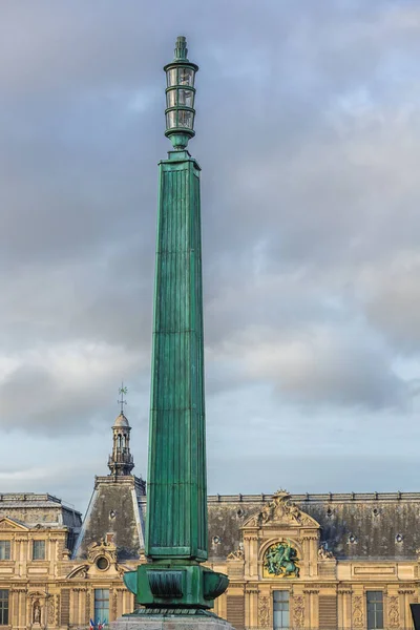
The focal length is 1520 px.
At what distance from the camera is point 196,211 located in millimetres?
39531

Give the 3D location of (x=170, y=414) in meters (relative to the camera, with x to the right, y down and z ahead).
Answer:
(-0.98, 2.46, 37.75)

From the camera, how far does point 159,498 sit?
37250 mm

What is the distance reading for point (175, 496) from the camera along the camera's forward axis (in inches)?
1465

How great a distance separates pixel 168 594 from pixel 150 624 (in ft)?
3.09

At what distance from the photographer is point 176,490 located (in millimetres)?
37250

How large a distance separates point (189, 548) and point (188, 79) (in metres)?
12.3

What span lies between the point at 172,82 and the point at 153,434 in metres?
9.43

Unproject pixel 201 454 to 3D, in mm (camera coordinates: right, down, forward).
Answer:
(-223, 3484, 38094)

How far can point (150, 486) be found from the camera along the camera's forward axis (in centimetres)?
3744

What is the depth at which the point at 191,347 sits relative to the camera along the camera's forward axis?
125 ft

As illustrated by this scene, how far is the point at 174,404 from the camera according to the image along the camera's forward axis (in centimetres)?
3778

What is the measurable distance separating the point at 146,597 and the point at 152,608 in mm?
295

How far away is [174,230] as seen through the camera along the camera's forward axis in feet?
128

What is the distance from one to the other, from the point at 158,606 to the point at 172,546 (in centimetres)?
147

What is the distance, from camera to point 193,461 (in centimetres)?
3747

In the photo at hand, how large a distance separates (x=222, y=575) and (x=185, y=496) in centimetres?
237

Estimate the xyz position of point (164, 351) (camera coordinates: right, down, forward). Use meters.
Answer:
(-1.15, 0.91, 38.25)
